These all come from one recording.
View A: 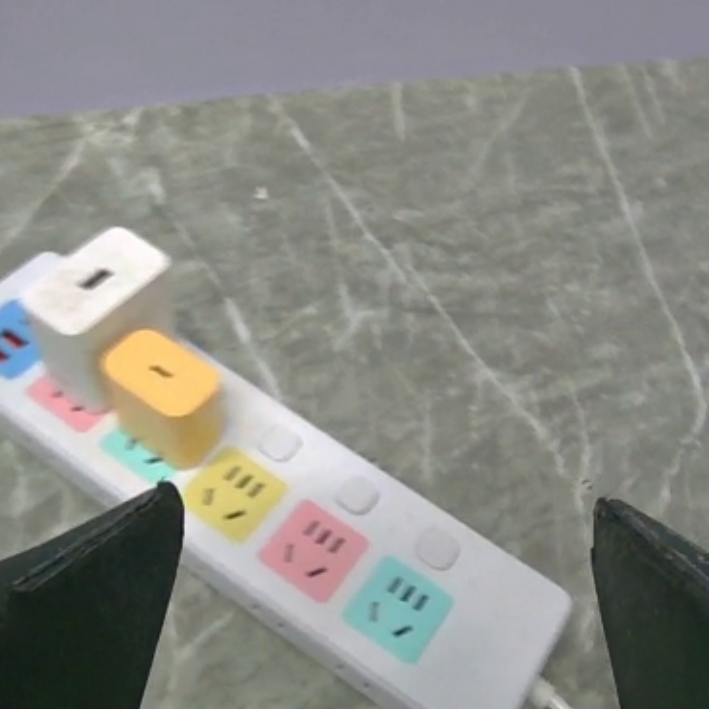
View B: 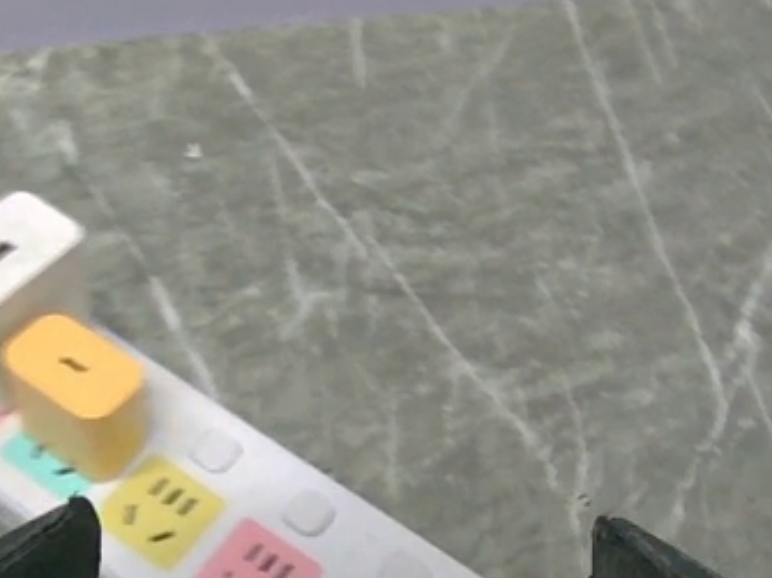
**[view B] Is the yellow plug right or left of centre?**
Left.

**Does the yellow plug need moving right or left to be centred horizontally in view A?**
Right.

